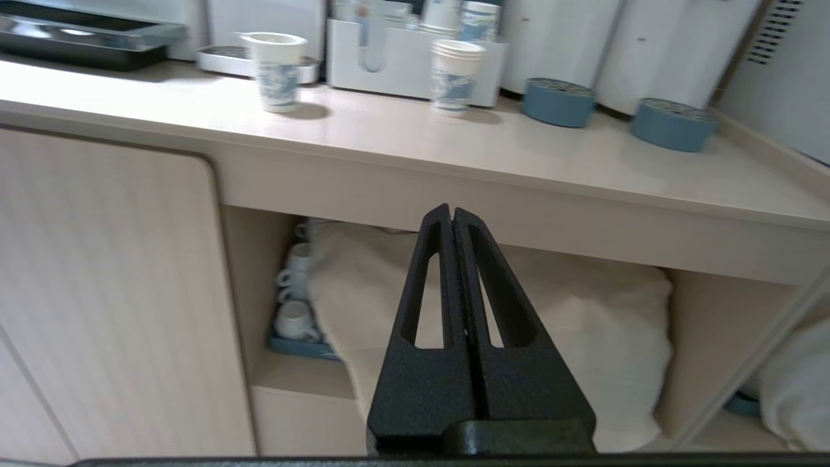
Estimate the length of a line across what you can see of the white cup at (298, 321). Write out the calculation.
Physical size ~ 7.5 cm
Edges: (296, 340), (302, 301)
Size in pixels = sqrt((302 - 296)**2 + (340 - 301)**2) = 39 px
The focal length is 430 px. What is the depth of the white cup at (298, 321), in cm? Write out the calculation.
Depth = focal length * physical size / size in pixels = 430 * 7.5 / 39 = 82.7 cm
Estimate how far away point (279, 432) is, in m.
0.857
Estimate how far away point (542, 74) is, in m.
0.757
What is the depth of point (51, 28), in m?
0.583
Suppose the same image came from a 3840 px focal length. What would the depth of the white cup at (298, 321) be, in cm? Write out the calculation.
Depth = focal length * physical size / size in pixels = 3840 * 7.5 / 39 = 738.5 cm
